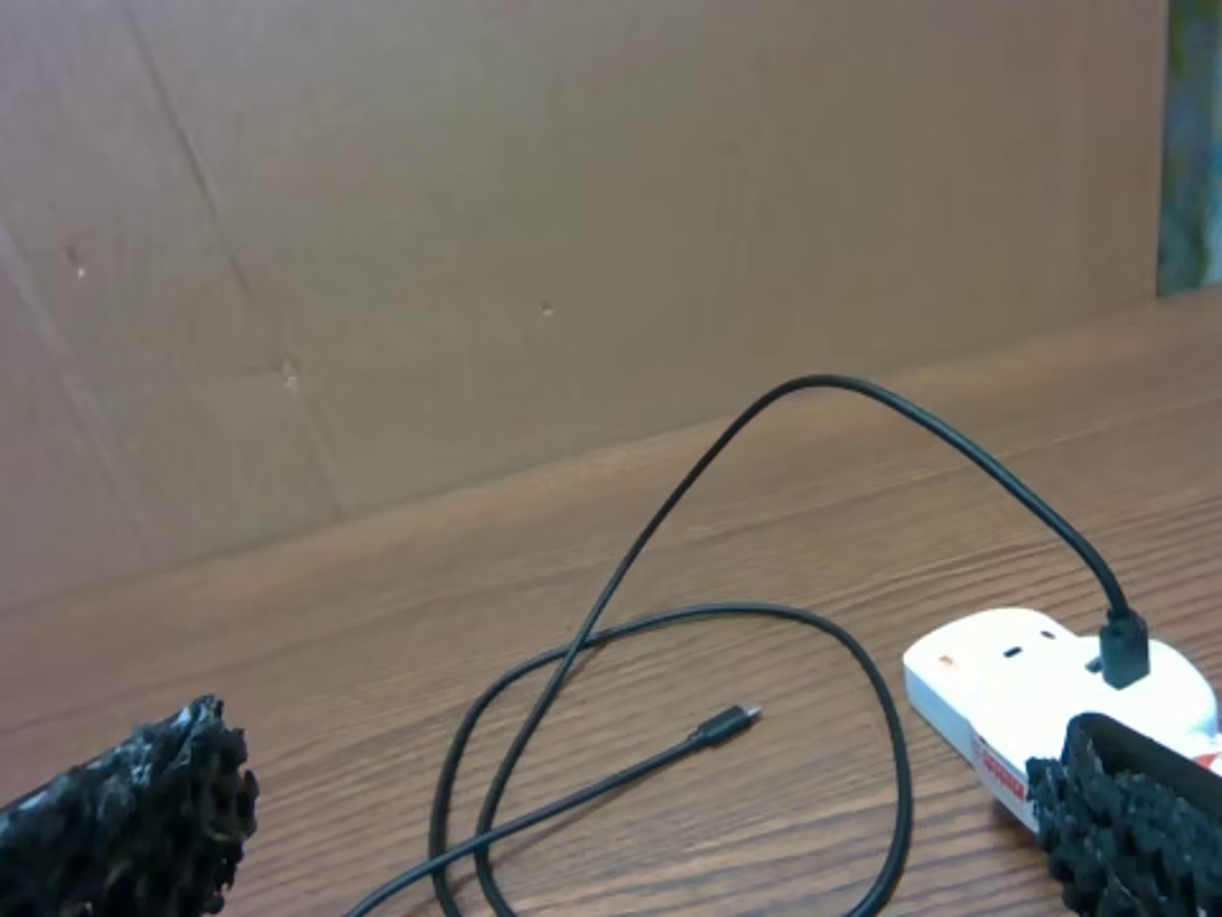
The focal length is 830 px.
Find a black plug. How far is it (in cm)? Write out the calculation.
Pixel: (1121, 638)
Edge pixels: (1125, 612), (1125, 686)
Apparent size = 686 - 612 = 74 px
Physical size ≈ 2.4 cm
Distance from the camera = focal length · physical size / apparent size = 830 · 2.4 / 74 = 26.9 cm
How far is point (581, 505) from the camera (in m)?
0.565
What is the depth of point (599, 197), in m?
0.567
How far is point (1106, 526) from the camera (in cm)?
41.2
